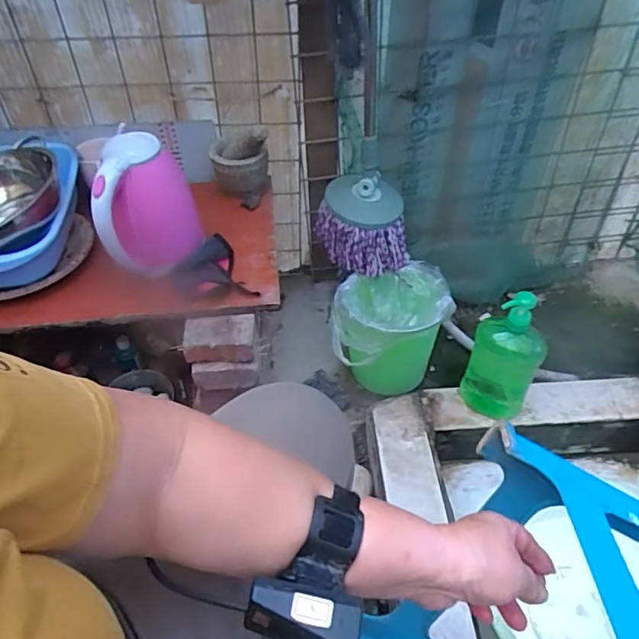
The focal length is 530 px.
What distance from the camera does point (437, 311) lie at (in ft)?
3.365

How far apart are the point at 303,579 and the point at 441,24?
969 millimetres

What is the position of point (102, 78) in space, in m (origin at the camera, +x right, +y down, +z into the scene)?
(-0.411, -0.458, 1.009)

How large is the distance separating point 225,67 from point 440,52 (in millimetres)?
404

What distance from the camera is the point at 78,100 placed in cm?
102.2

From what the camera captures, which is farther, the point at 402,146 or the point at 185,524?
the point at 402,146

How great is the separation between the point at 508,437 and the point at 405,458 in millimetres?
498

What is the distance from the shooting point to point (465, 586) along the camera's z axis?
0.359 m

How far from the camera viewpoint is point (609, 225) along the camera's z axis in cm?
131.4

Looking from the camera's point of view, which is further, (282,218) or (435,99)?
(282,218)

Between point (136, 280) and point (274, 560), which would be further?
point (136, 280)

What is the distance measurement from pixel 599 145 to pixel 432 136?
14.43 inches

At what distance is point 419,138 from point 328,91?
0.793ft

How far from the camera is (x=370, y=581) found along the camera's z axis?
355 mm

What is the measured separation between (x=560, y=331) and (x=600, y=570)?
3.246ft

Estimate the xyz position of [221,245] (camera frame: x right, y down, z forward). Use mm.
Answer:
(-173, -130, 942)

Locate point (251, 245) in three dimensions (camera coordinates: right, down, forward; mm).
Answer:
(-125, -135, 976)

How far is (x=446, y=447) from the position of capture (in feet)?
3.337

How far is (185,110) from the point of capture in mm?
1069

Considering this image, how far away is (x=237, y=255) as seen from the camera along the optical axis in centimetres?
95.5

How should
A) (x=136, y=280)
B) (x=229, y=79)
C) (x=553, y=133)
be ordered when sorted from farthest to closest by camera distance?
(x=553, y=133)
(x=229, y=79)
(x=136, y=280)

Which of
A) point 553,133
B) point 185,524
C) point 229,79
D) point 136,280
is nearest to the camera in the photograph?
point 185,524

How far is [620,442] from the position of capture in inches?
40.30
